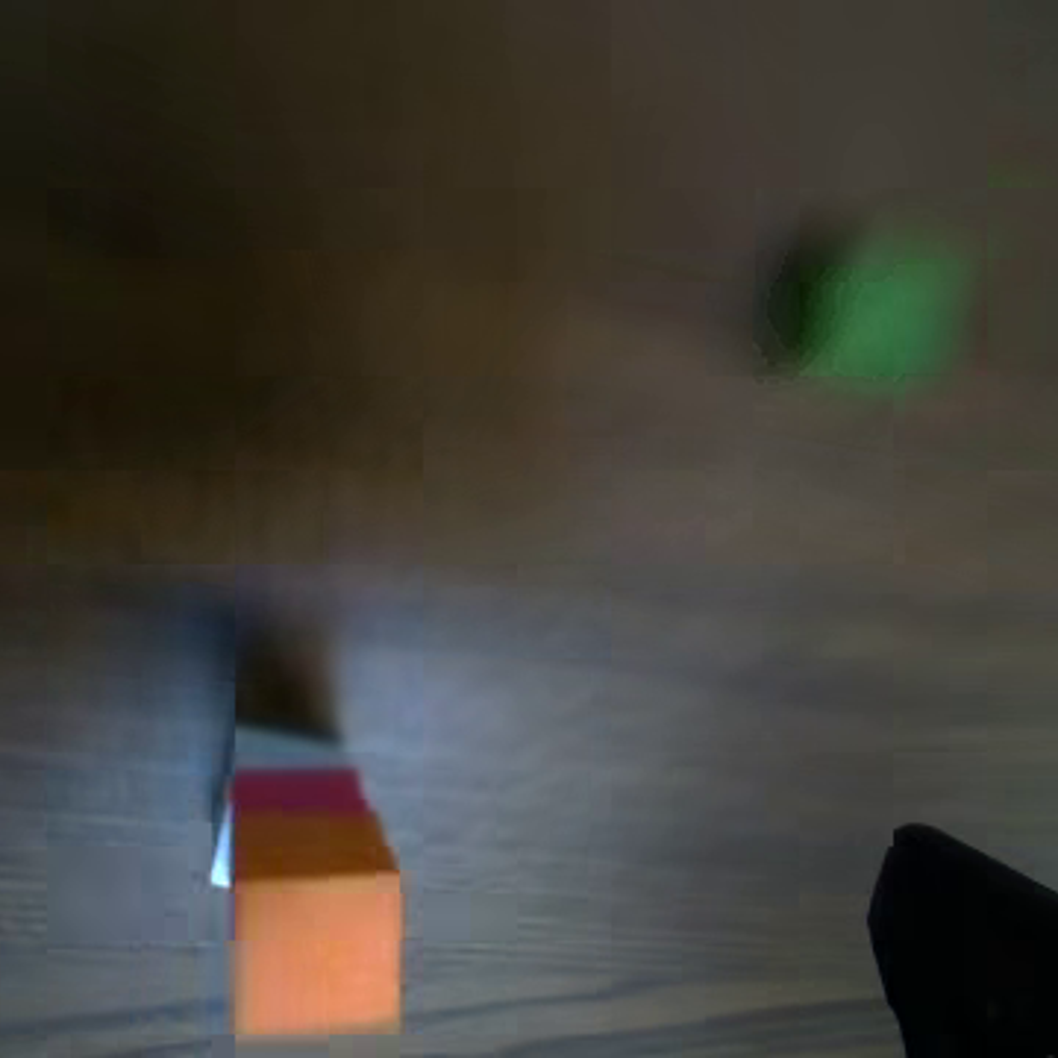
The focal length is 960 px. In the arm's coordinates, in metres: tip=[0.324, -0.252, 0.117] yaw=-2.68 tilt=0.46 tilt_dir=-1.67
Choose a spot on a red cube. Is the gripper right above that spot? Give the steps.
Red cube: at (301, 792)
Where the gripper would land: (302, 644)
Offset right in the picture: about -0.004 m
Offset up in the picture: about -0.021 m
Picture right, in the arm's axes = (cos(yaw), sin(yaw)) = (cos(-2.68), sin(-2.68)) = (-0.895, -0.445)
Picture up, in the arm's axes = (-sin(yaw), cos(yaw)) = (0.445, -0.895)
Move = offset right * picture right + offset up * picture up = -0.004 * (-0.895, -0.445) + (-0.021) * (0.445, -0.895) = (-0.006, 0.021) m
Target = tip + move = (0.324, -0.252) + (-0.006, 0.021) = (0.318, -0.231) m
Length of the move = sqrt((-0.006)^2 + 0.021^2) = 0.022 m
Lined up (within 0.02 m)? 0.022 >= 0.02, so no
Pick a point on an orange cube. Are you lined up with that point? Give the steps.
Orange cube: at (315, 918)
Where the gripper would land: (302, 644)
Offset right in the picture: about -0.004 m
Offset up in the picture: about -0.025 m
Picture right, in the arm's axes = (cos(yaw), sin(yaw)) = (cos(-2.68), sin(-2.68)) = (-0.895, -0.445)
Picture up, in the arm's axes = (-sin(yaw), cos(yaw)) = (0.445, -0.895)
Move = offset right * picture right + offset up * picture up = -0.004 * (-0.895, -0.445) + (-0.025) * (0.445, -0.895) = (-0.008, 0.024) m
Target = tip + move = (0.324, -0.252) + (-0.008, 0.024) = (0.316, -0.228) m
Length of the move = sqrt((-0.008)^2 + 0.024^2) = 0.025 m
Lined up (within 0.02 m)? 0.025 >= 0.02, so no
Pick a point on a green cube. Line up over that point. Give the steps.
Green cube: at (877, 310)
Where the gripper would land: (302, 644)
Offset right in the picture: about 0.122 m
Offset up in the picture: about 0.074 m
Picture right, in the arm's axes = (cos(yaw), sin(yaw)) = (cos(-2.68), sin(-2.68)) = (-0.895, -0.445)
Picture up, in the arm's axes = (-sin(yaw), cos(yaw)) = (0.445, -0.895)
Move = offset right * picture right + offset up * picture up = 0.122 * (-0.895, -0.445) + 0.074 * (0.445, -0.895) = (-0.076, -0.121) m
Target = tip + move = (0.324, -0.252) + (-0.076, -0.121) = (0.248, -0.373) m
Length of the move = sqrt((-0.076)^2 + (-0.121)^2) = 0.143 m
Lined up to begin with (within 0.02 m)? 0.143 >= 0.02, so no
